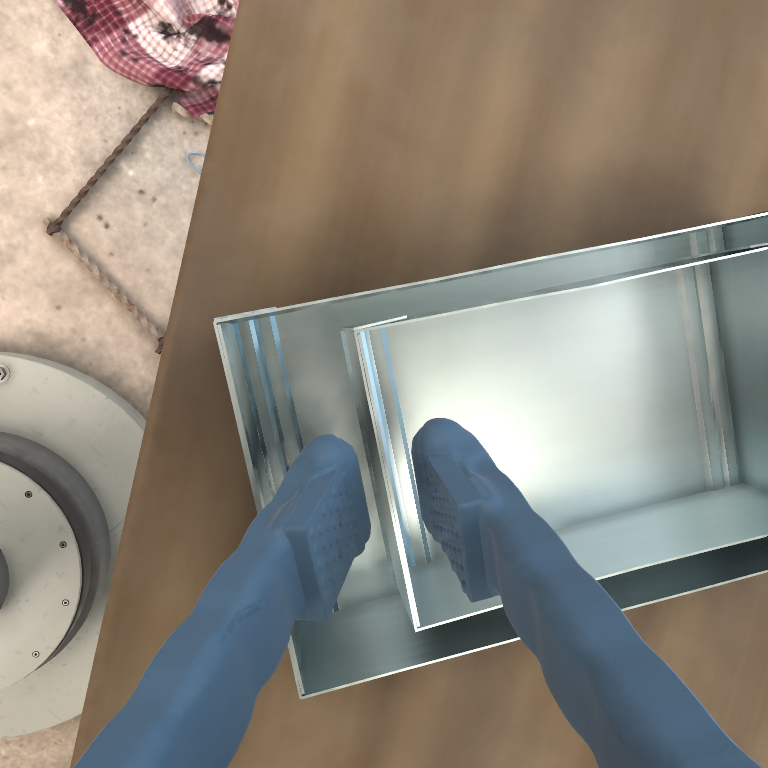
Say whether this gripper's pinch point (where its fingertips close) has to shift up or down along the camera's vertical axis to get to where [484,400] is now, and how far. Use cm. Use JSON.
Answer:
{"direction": "up", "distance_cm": 2.1}

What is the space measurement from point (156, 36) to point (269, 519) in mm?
921

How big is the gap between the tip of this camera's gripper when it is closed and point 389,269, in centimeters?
7.8

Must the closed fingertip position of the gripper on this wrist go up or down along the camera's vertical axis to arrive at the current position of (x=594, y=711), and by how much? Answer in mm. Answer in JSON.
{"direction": "down", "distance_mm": 21}

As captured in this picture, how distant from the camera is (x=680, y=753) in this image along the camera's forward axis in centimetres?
7.5

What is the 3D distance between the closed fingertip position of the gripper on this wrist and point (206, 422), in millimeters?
74

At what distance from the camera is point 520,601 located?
0.117 meters

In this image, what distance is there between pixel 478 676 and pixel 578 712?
14.8 centimetres

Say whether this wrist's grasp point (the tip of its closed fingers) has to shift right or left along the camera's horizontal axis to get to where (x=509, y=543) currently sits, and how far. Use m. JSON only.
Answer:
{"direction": "right", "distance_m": 0.022}

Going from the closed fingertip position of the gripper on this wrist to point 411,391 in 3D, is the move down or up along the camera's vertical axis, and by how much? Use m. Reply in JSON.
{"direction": "up", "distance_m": 0.024}

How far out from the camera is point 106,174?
88.0cm

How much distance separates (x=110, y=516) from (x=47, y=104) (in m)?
0.569

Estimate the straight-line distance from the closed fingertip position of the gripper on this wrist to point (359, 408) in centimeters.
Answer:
3.8

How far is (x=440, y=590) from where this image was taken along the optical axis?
20.1cm

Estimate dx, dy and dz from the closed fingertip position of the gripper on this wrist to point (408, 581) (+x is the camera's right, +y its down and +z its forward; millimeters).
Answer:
(5, 29, 4)

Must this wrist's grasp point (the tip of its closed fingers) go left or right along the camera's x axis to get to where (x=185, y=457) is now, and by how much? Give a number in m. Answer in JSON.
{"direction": "left", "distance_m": 0.069}

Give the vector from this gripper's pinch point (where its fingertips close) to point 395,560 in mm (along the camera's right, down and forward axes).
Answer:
(2, 28, 22)

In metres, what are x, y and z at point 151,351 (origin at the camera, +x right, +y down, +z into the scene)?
(-0.333, -0.047, 0.909)

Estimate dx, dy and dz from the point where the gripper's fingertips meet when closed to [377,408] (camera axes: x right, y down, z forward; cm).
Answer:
(-0.4, -1.8, 4.2)

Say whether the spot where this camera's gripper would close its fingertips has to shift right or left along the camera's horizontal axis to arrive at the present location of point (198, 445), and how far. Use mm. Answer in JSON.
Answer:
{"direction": "left", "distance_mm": 64}
